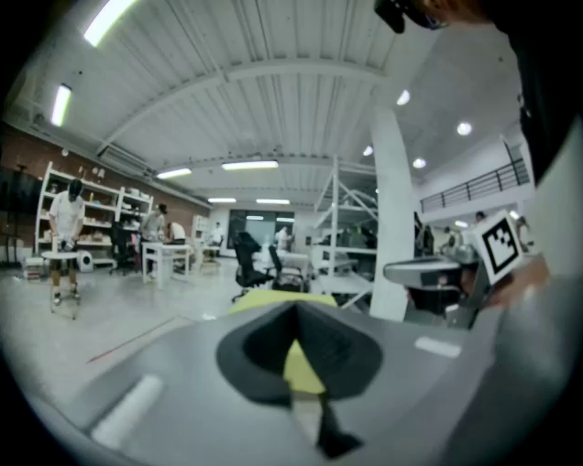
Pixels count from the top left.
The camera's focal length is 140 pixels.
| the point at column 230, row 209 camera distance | 540 centimeters. |
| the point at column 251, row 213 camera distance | 546 centimeters. |
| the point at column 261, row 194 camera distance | 486 centimeters. |
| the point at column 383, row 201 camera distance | 111 centimeters. |
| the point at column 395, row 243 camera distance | 99 centimeters. |
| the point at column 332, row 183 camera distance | 169 centimeters. |
